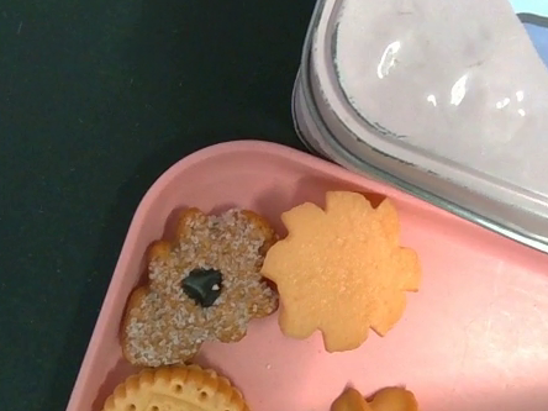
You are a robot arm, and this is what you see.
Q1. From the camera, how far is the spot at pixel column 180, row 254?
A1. 6.0 inches

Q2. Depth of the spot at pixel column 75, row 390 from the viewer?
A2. 6.0 inches

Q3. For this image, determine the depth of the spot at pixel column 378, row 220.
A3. 5.8 inches

